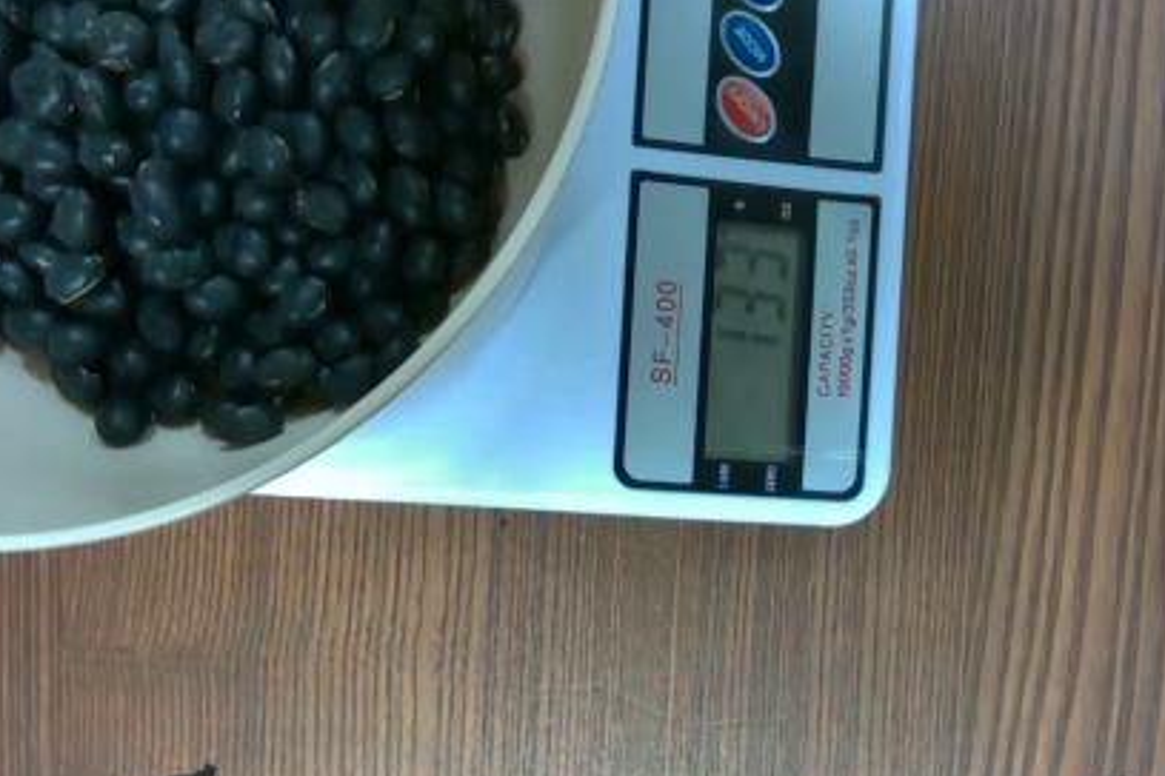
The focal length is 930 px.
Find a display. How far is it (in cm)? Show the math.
Pixel: (749, 435)
Edge pixels: (748, 462), (757, 228)
Apparent size = sqrt((757 - 748)**2 + (462 - 228)**2) = 234 px
Physical size ~ 5.1 cm
Depth = focal length * physical size / apparent size = 930 * 5.1 / 234 = 20.3 cm
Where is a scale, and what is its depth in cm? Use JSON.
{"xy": [672, 392], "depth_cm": 20.0}
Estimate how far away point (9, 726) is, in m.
0.219
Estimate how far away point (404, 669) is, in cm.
22.0
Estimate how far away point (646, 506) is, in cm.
20.0
